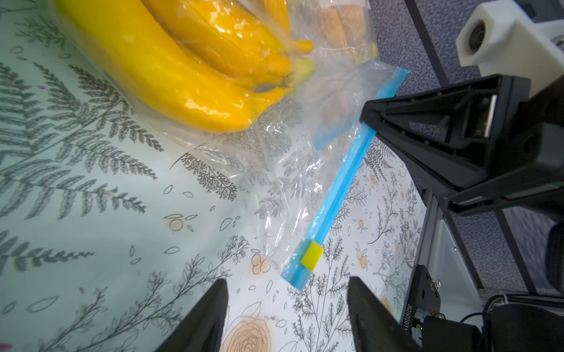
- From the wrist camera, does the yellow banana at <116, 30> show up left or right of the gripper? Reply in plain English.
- Pretty sure it's left.
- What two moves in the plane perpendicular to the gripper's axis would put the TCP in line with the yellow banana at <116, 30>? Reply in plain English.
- The gripper should go 7.6 cm left and 10.2 cm up.
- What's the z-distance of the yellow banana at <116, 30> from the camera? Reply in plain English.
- About 8.9 cm from the camera.
